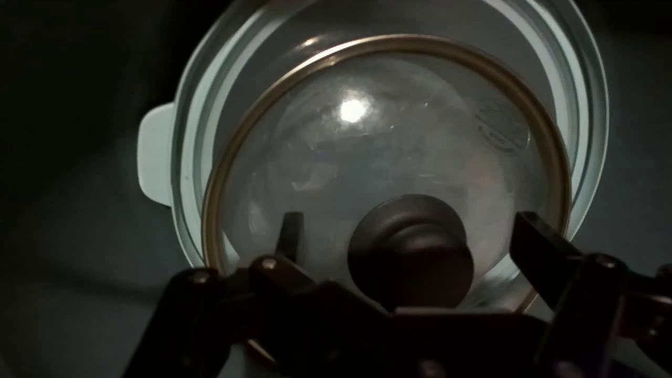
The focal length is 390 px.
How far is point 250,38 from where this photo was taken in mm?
161

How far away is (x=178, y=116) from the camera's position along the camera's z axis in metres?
0.165

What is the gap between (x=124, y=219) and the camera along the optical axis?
0.182 m

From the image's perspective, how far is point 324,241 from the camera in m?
0.187

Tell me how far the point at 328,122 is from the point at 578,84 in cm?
12.6

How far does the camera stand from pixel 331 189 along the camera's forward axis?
0.182 m

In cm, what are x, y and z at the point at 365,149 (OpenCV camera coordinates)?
(1.2, -1.9, 18.0)

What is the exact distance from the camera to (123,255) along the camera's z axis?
0.187 m

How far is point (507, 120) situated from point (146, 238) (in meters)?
0.184

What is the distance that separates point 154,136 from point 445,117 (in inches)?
5.23

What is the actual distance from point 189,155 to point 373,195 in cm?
8.6

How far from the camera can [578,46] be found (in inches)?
7.23

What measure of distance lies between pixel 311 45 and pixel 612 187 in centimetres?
17.9

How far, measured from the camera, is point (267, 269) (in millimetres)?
112

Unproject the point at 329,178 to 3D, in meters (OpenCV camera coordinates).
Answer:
(-0.004, -0.005, 0.181)

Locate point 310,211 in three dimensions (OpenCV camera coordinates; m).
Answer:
(-0.013, 0.010, 0.184)

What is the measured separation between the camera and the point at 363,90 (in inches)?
6.94

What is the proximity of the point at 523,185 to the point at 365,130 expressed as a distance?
89 millimetres
